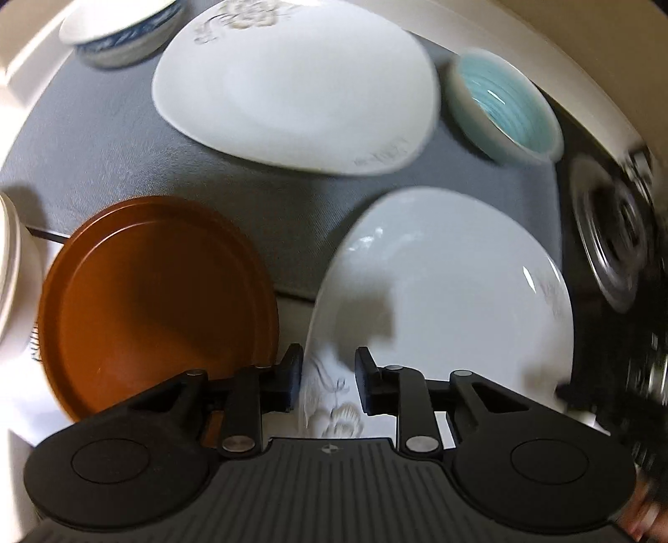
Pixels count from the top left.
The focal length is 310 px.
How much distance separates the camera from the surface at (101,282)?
Around 14.9 cm

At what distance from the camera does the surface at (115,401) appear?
Around 14.0 cm

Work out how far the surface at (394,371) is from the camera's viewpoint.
Around 10.3 cm

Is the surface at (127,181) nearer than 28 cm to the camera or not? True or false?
True

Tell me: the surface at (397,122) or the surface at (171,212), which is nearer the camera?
The surface at (171,212)

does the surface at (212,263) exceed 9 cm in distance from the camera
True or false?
True

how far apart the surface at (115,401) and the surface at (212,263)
Around 10.3 cm

